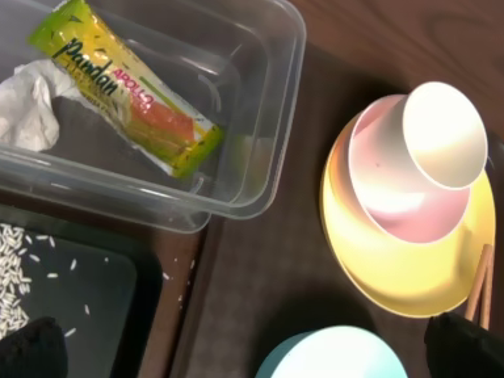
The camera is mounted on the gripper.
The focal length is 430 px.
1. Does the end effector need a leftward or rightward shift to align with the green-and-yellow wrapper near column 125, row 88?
left
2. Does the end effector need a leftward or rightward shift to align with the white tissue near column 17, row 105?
left
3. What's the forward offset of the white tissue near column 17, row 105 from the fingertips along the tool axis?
17.5 centimeters
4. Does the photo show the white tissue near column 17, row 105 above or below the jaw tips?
above
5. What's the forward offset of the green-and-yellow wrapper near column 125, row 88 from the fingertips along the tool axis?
21.2 centimeters
